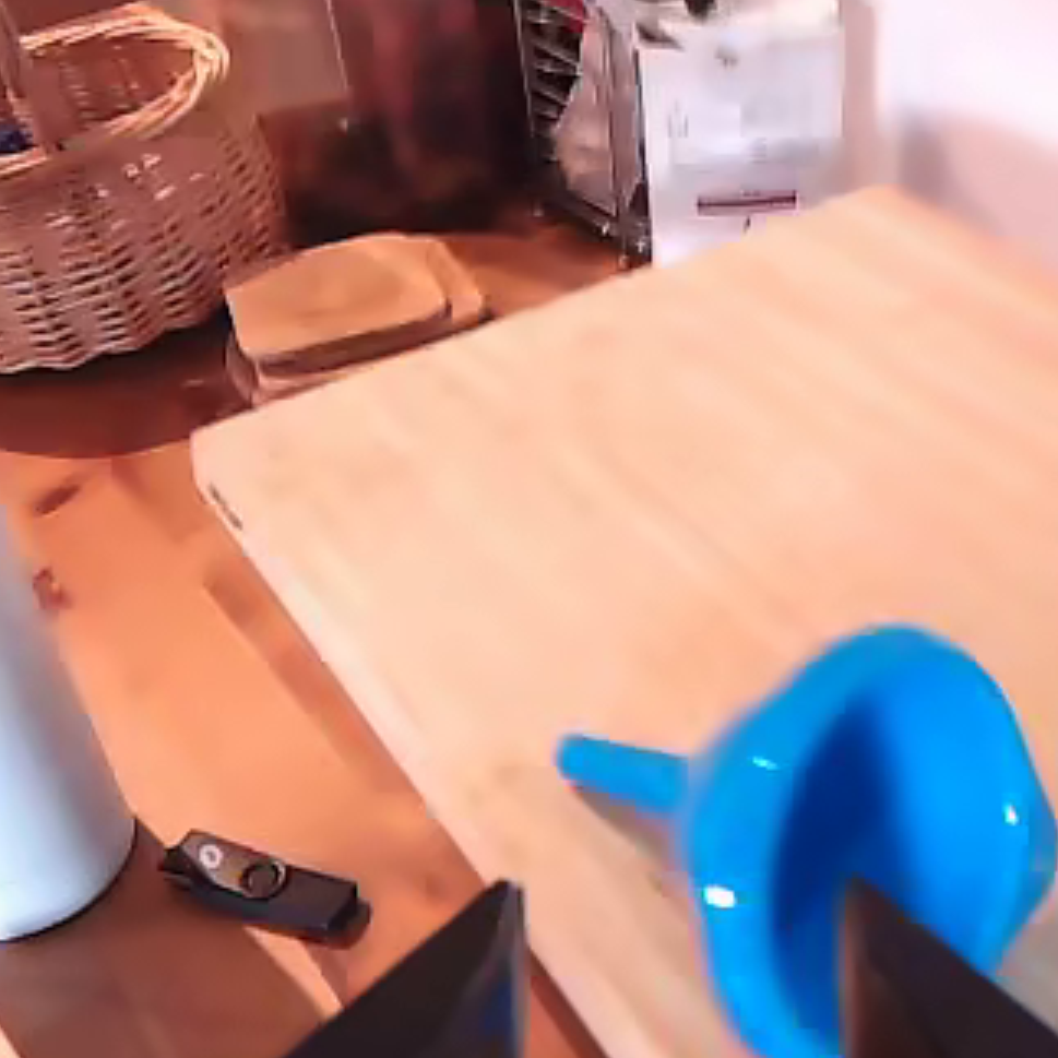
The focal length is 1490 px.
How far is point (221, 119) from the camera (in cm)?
75.8
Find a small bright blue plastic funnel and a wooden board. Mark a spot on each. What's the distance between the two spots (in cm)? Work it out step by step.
Small bright blue plastic funnel: at (879, 771), depth ≈ 27.5 cm
Wooden board: at (604, 512), depth ≈ 42.3 cm
Gap across the image ≈ 8.0 cm
Depth gap = 42.3 - 27.5 = 14.8 cm
Distance = √(gap across the image² + depth gap²) = √(8.0² + 14.8²) = 16.8 cm
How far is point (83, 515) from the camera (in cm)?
67.7
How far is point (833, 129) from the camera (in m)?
0.711
